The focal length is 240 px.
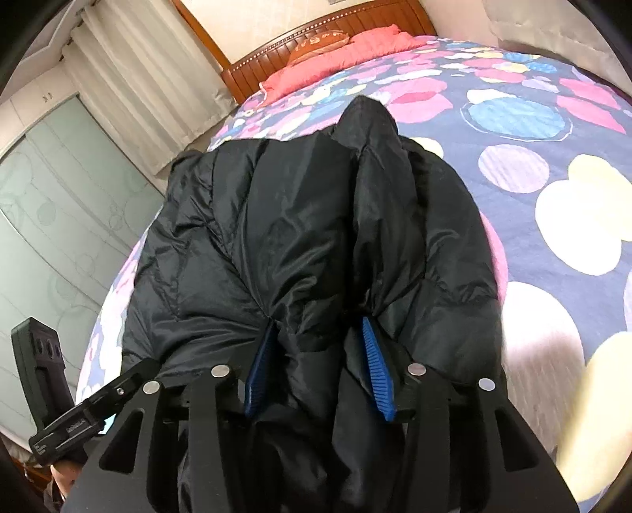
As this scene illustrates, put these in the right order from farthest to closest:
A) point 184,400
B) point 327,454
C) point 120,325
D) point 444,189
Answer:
point 120,325 > point 444,189 > point 327,454 > point 184,400

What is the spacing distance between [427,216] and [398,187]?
0.023m

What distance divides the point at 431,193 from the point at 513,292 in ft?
0.268

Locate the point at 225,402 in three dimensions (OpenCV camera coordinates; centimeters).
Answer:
(-2.9, 4.2, 6.0)

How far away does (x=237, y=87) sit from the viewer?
4.348 ft

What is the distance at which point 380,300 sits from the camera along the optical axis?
0.104 meters

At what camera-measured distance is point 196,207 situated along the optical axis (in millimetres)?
163

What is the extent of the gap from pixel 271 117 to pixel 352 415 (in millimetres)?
881

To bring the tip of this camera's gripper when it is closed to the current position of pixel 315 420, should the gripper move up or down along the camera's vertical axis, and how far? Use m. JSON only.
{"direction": "down", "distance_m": 0.034}

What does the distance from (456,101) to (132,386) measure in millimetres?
495

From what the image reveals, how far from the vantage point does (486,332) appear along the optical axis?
0.270 feet

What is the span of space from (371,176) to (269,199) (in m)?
0.048

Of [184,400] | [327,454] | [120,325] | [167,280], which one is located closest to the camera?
[184,400]

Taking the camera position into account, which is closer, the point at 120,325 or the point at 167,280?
the point at 167,280

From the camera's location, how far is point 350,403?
0.093m

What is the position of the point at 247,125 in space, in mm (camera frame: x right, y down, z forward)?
(-312, -601, 892)

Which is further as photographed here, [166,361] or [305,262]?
[166,361]

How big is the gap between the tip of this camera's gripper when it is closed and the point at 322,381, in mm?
34

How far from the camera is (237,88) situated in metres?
1.331

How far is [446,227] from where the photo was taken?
0.108 metres

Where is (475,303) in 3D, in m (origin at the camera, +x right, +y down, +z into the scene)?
(0.068, 0.017, 0.089)

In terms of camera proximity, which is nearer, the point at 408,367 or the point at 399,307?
the point at 408,367

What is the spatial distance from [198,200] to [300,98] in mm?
819

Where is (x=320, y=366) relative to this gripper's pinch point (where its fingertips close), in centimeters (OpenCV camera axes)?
(-0.1, 1.0, -2.7)

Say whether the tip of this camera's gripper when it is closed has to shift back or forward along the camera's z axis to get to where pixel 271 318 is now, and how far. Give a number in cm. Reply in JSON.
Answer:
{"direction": "back", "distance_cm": 2.0}

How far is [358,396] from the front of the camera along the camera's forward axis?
0.093 metres

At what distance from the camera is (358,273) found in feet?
0.342
